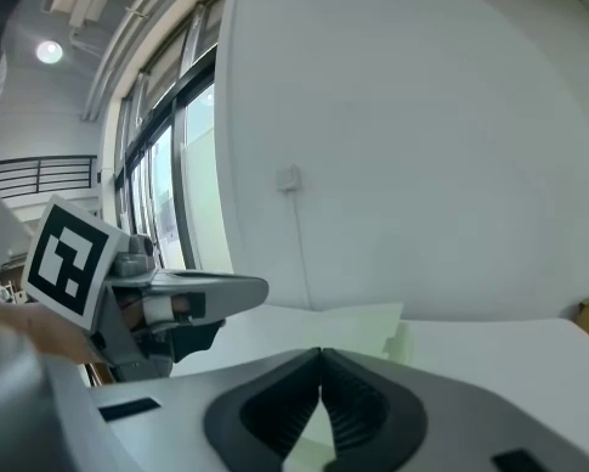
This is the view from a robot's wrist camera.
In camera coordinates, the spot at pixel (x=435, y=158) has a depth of 42.7 centimetres.
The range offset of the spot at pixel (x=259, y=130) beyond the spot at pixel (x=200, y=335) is 56.8 centimetres.
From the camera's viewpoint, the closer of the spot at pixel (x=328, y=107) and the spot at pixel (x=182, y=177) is the spot at pixel (x=328, y=107).
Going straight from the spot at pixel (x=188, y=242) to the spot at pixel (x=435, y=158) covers 183.6 centimetres.
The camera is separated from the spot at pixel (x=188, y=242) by 160.9 centimetres.
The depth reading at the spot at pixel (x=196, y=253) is 161.1 centimetres.
